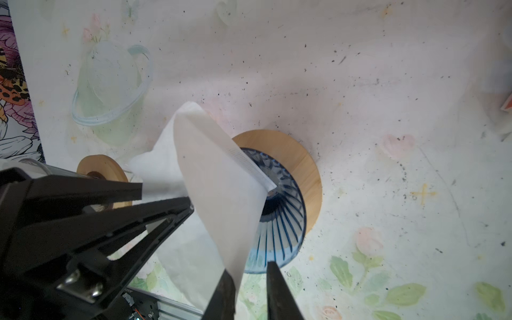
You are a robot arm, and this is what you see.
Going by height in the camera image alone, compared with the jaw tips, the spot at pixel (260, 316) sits lower.
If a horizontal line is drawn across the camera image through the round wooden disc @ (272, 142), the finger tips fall below it.
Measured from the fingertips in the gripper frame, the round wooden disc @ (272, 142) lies 23 millimetres to the right, 31 millimetres up and 103 millimetres forward.
